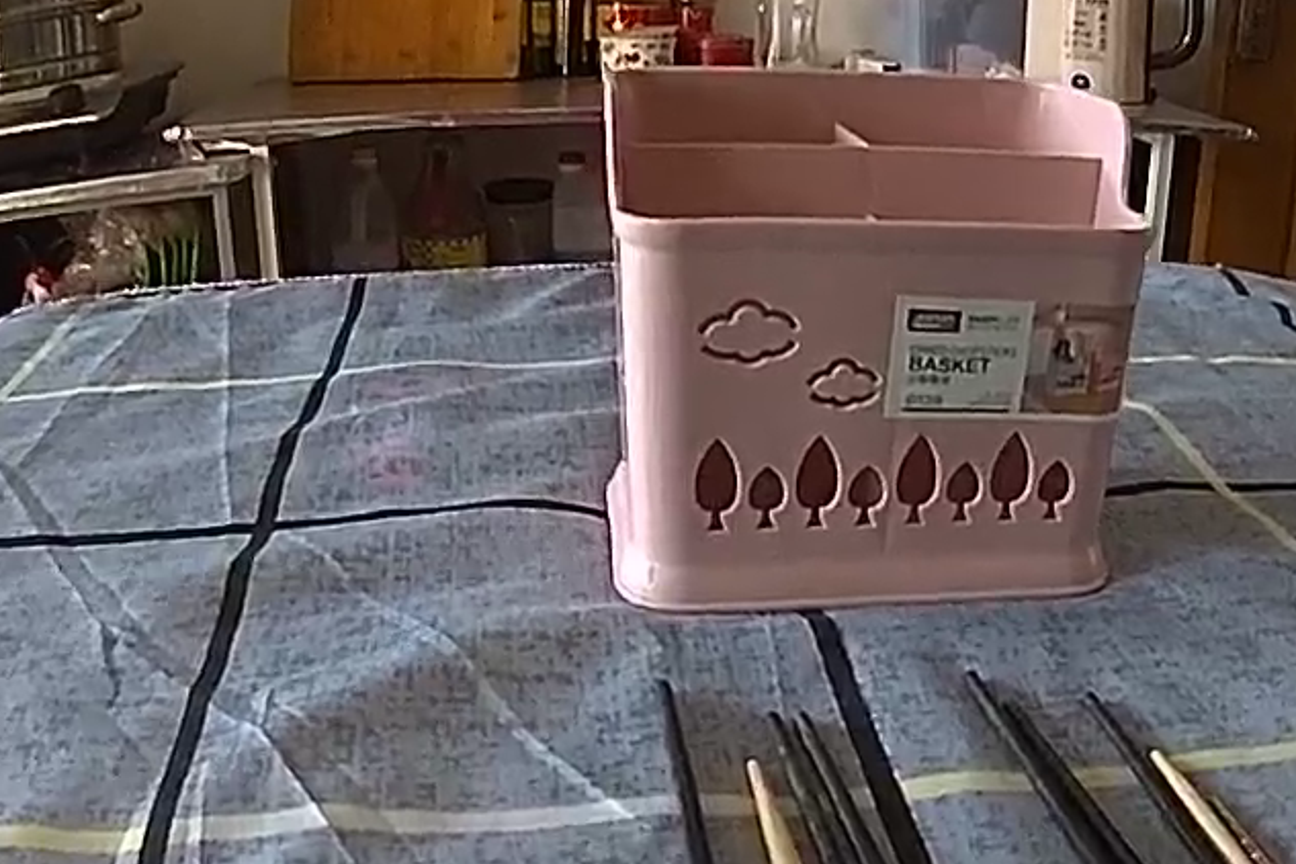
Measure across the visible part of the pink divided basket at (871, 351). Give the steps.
Actual span ≈ 14.1 cm
Opposite edges: (620, 342), (1132, 334)
Span in the image = √((1132 − 620)² + (342 − 334)²) = 512 px
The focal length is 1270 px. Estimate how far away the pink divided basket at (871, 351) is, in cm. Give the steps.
Depth = focal length × actual span ÷ span in the image = 1270 × 14.1 ÷ 512 = 35.0 cm
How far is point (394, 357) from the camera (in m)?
0.535
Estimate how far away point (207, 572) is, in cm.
35.4
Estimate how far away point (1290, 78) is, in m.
1.426
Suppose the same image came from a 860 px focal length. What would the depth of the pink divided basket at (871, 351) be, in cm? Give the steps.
Depth = focal length × actual span ÷ span in the image = 860 × 14.1 ÷ 512 = 23.7 cm
